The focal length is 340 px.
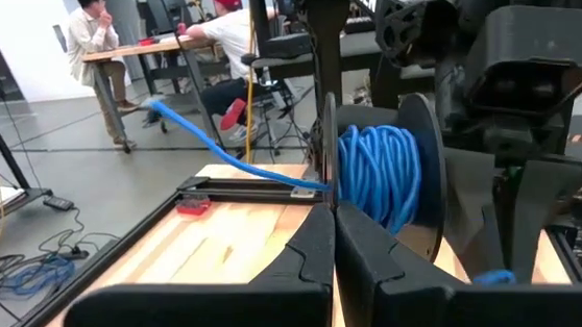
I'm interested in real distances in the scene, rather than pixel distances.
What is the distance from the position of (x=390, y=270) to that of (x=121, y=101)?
3909 millimetres

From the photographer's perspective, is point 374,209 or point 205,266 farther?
point 205,266

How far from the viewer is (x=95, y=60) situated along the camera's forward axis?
3114 millimetres

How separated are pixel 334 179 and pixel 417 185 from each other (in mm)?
33

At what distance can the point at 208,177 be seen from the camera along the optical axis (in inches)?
34.95

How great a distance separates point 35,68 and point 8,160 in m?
3.23

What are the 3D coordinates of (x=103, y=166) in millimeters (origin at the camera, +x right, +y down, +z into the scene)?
(-1849, 26, 3376)

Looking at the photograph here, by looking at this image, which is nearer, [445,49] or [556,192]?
[556,192]

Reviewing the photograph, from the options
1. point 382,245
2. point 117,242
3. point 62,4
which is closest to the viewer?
point 382,245

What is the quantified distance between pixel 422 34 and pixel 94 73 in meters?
3.60

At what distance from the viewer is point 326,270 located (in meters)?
0.06

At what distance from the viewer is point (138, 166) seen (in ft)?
10.68

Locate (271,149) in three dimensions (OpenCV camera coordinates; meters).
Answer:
(-0.153, -0.113, 2.716)

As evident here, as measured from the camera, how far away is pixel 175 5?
3.51m

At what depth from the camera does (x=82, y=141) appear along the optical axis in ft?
13.25

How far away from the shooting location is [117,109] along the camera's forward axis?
3.44 metres

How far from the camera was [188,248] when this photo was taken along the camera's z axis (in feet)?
2.16

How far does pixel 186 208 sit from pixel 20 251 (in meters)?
2.10

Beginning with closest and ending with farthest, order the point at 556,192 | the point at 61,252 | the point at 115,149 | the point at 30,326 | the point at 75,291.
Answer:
the point at 556,192, the point at 30,326, the point at 75,291, the point at 61,252, the point at 115,149

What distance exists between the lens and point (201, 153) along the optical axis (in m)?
3.31

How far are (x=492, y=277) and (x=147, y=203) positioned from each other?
2684mm

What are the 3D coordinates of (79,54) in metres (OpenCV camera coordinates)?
(-1.923, -0.993, 3.101)

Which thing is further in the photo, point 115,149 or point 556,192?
point 115,149
